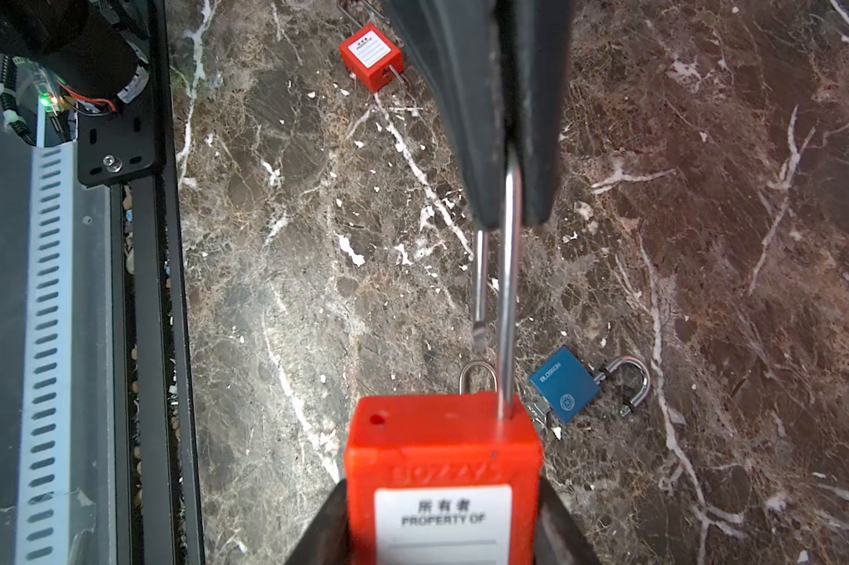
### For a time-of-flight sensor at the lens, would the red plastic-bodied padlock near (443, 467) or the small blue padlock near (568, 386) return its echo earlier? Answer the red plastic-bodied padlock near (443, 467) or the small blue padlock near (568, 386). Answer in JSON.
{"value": "the red plastic-bodied padlock"}

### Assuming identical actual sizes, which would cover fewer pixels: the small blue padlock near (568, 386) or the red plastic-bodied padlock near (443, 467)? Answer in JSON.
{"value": "the small blue padlock"}

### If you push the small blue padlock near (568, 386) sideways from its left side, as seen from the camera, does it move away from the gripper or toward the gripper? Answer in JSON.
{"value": "away from the gripper"}

